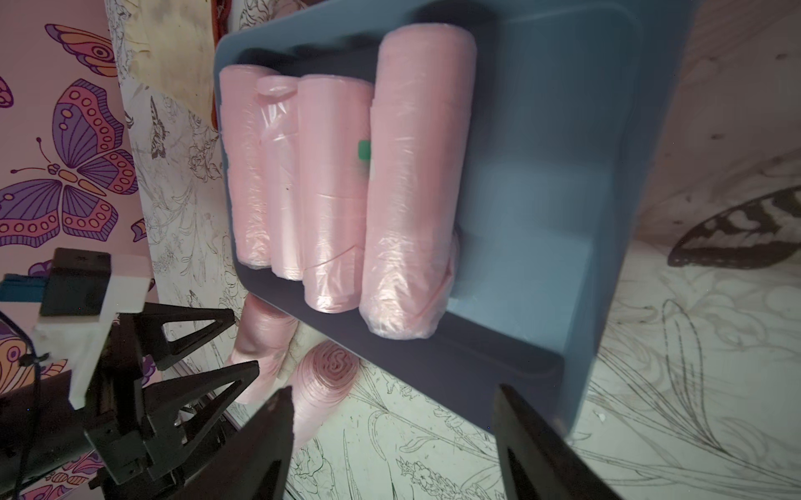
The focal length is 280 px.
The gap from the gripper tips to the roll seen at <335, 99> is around 5.3 inches.
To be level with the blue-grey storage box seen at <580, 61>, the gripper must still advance 3.1 inches.
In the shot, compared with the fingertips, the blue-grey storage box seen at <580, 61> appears higher.
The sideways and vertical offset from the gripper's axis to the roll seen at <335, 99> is 1.3 inches to the left and 3.4 inches up.
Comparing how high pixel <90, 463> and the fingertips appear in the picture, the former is lower.
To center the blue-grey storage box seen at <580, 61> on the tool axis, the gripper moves 3.1 inches to the right and 3.9 inches up.
